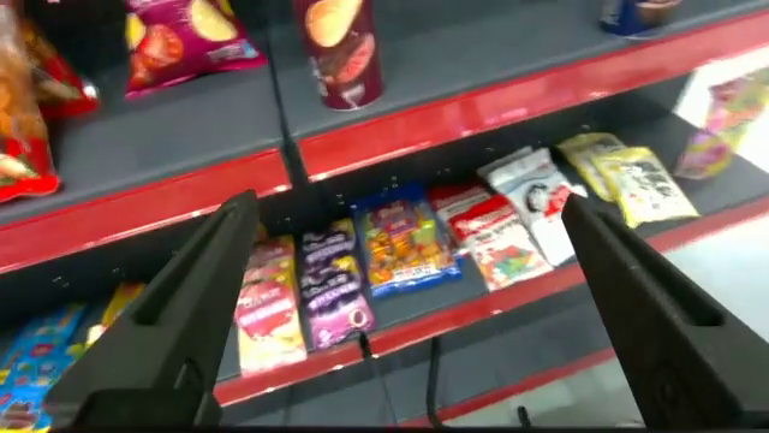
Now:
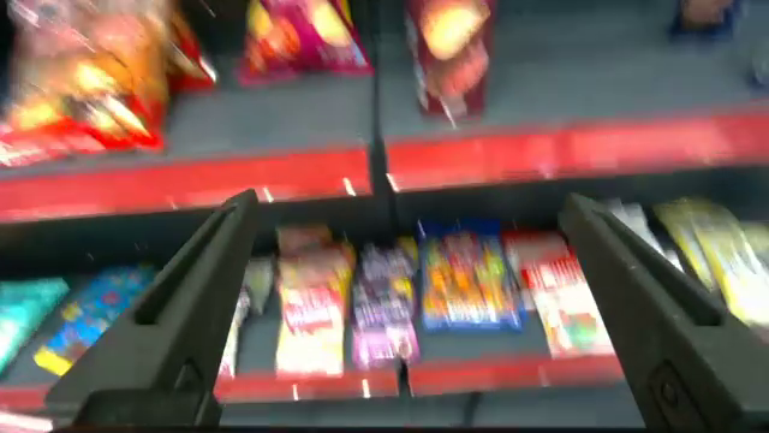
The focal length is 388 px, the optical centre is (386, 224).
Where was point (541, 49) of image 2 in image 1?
[424, 15]
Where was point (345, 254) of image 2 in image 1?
[283, 246]
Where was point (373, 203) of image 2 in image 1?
[302, 192]
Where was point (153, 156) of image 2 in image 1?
[47, 198]
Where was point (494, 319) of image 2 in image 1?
[434, 270]
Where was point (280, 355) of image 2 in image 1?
[242, 357]
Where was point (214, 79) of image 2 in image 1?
[96, 99]
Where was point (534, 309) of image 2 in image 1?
[467, 253]
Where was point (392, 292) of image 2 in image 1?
[336, 271]
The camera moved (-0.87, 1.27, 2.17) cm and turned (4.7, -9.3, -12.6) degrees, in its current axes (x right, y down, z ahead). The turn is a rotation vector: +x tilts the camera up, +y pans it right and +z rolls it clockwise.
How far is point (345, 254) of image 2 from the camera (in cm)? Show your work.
In image 1: (283, 246)
Lens distortion: small
Without the rotation = (283, 246) rotated by (-4.7, 9.3, 12.6) degrees = (342, 261)
Disparity in y = 261 - 254 = 7 px, too small to triangulate
Estimated depth ≈ 77.8 cm
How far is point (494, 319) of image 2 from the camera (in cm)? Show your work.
In image 1: (434, 270)
Lens distortion: small
Without the rotation = (434, 270) rotated by (-4.7, 9.3, 12.6) degrees = (485, 321)
Disparity in x = 485 - 494 = -9 px, too small to triangulate
Estimated depth ≈ 63.4 cm
